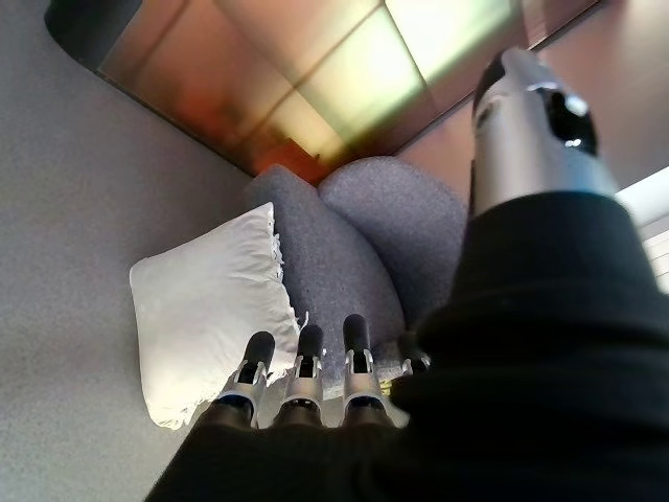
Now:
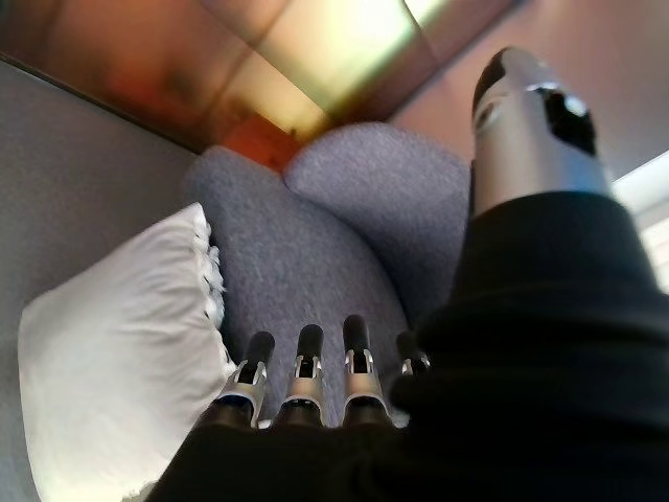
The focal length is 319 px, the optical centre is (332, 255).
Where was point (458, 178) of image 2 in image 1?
[450, 204]
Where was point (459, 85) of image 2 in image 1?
[455, 131]
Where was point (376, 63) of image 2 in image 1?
[390, 109]
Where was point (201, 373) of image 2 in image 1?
[277, 308]
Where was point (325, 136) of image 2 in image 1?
[353, 163]
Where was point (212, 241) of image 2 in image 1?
[275, 229]
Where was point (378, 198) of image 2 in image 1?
[387, 213]
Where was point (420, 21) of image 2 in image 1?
[427, 78]
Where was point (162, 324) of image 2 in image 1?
[253, 275]
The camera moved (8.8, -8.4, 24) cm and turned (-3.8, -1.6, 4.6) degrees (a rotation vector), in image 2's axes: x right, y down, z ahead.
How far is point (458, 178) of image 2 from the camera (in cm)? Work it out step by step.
Match in image 1: (450, 204)
Lens distortion: small
Without the rotation = (450, 204) rotated by (3.8, 1.6, -4.6) degrees = (457, 171)
Shift in y = 171 - 178 = -7 px, too small to triangulate
Estimated depth ≈ 94.6 cm
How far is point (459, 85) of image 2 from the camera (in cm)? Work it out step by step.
Match in image 1: (455, 131)
Lens distortion: small
Without the rotation = (455, 131) rotated by (3.8, 1.6, -4.6) degrees = (458, 94)
Shift in y = 94 - 85 = 9 px, too small to triangulate
Estimated depth ≈ 124.5 cm
